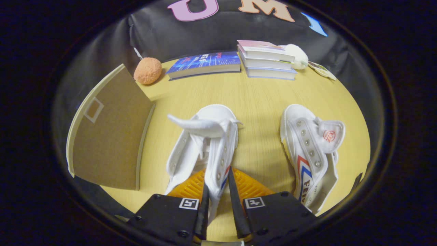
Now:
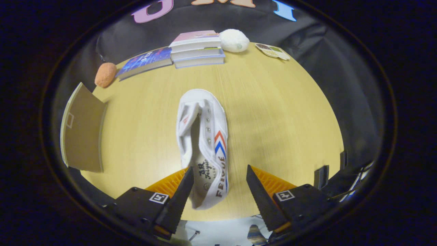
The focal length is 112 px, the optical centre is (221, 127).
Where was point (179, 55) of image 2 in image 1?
[253, 62]
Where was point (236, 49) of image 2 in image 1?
[299, 66]
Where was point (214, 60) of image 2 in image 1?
[287, 75]
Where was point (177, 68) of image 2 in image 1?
[249, 77]
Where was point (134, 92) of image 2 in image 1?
[198, 95]
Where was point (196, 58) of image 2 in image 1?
[272, 70]
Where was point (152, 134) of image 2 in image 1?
[241, 151]
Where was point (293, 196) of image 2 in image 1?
on the gripper
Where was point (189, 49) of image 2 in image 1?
[265, 58]
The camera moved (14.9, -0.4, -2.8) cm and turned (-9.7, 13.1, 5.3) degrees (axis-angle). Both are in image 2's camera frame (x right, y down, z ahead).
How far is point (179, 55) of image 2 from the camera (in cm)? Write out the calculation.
Match in image 1: (253, 62)
Lens distortion: too large to triangulate
Estimated depth ≈ 26.5 cm
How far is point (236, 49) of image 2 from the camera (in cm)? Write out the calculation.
Match in image 1: (299, 66)
Lens distortion: too large to triangulate
Estimated depth ≈ 33.3 cm
